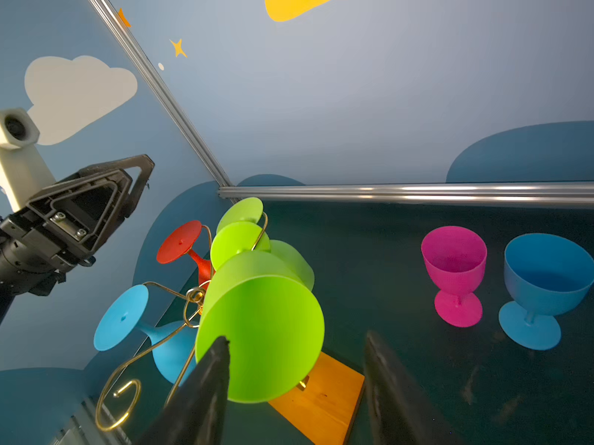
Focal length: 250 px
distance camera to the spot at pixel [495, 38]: 38.2 cm
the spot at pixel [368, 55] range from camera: 47.3 cm
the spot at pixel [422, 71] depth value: 45.6 cm
